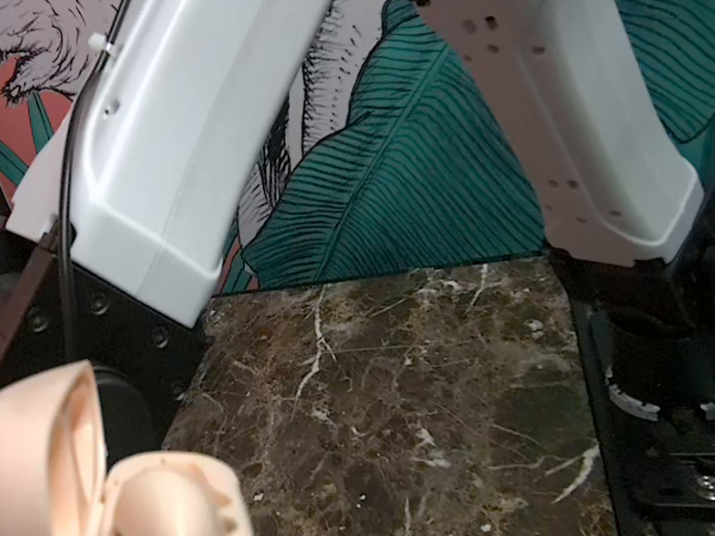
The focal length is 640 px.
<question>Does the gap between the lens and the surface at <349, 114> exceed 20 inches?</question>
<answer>yes</answer>
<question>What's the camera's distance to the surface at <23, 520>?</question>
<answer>7.0 centimeters</answer>
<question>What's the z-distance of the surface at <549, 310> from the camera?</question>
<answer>64.1 centimeters</answer>
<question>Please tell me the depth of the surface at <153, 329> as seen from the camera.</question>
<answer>16.7 centimeters</answer>
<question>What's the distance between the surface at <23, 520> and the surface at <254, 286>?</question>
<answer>82.5 centimeters</answer>
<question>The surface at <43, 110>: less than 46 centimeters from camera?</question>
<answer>no</answer>
